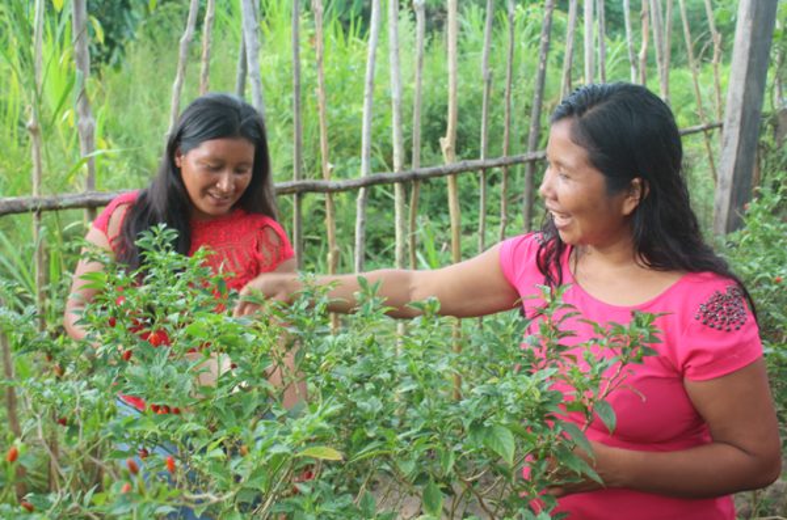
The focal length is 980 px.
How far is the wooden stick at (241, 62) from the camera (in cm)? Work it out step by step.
Endpoints: (244, 37), (239, 97)
True span ≈ 16.0 cm
Span in pixels = √((244 - 239)² + (97 - 37)²) = 60 px
Distance = focal length · true span / span in pixels = 980 · 16.0 / 60 = 261.3 cm
